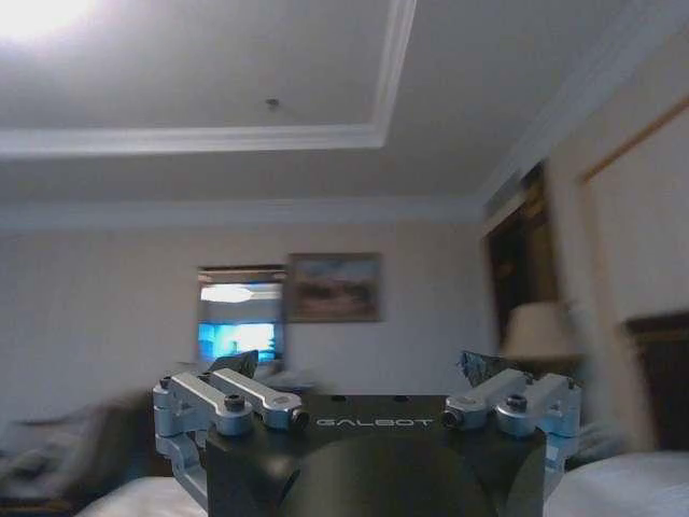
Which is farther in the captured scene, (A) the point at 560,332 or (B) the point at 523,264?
(B) the point at 523,264

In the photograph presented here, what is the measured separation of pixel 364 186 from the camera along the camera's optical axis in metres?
3.607

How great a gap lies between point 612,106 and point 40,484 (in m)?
3.918

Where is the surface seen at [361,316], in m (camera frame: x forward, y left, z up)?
(3.650, -0.189, -0.468)

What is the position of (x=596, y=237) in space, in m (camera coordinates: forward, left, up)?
(2.167, -1.335, 0.127)

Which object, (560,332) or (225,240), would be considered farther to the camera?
(225,240)

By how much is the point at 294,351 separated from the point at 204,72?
7.309 feet

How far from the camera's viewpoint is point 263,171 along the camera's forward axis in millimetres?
3255

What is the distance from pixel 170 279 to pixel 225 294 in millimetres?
519

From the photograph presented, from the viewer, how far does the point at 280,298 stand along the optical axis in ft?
11.945

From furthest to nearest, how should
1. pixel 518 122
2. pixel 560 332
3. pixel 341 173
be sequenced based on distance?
pixel 341 173
pixel 518 122
pixel 560 332

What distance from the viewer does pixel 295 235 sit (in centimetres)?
380.4

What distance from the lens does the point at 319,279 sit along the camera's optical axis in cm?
371.5

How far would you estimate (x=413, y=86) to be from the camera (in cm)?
232.5

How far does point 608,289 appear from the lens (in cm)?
208.4

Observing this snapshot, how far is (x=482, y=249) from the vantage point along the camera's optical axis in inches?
149.53

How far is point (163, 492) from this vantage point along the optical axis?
56.63 inches

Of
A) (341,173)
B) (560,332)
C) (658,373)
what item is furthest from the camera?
(341,173)

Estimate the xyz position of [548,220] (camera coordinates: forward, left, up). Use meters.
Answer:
(2.650, -1.322, 0.263)

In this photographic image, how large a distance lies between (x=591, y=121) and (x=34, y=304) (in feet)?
14.312

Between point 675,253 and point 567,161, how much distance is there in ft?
3.082

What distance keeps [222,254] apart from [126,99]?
1.545 meters

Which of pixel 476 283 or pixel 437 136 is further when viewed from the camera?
pixel 476 283
